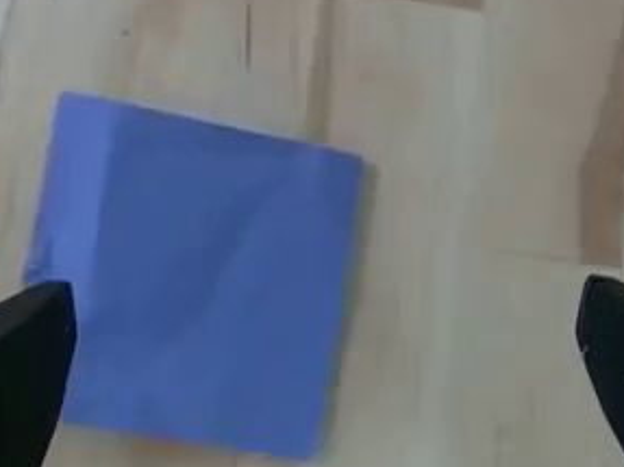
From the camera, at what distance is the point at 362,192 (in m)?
0.181

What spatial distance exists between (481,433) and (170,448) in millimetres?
78

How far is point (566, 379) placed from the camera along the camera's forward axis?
18.7 cm

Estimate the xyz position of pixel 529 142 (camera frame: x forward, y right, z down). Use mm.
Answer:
(189, 58, -25)

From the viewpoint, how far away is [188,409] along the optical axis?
0.171 m

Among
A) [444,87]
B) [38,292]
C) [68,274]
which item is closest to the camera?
[38,292]

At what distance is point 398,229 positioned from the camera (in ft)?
0.598

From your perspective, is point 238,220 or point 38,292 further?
point 238,220

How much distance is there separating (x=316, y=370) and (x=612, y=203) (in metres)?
0.091

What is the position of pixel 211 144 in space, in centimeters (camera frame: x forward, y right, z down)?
(17.3, -2.5, -2.2)

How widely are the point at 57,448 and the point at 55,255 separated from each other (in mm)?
46

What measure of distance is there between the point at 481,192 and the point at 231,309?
0.072 metres

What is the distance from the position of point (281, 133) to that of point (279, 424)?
72 mm

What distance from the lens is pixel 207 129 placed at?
0.566 feet

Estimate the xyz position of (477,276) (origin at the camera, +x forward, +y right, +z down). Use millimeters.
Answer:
(185, 42, 11)

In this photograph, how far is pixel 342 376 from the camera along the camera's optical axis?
17.8cm

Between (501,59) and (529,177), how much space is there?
0.106 feet

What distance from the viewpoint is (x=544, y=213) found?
0.188m

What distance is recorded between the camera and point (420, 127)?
0.606 feet

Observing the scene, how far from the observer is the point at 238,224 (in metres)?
0.173

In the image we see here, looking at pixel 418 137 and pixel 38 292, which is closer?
pixel 38 292

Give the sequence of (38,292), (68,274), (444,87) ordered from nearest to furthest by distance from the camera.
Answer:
1. (38,292)
2. (68,274)
3. (444,87)

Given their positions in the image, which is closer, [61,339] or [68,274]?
[61,339]
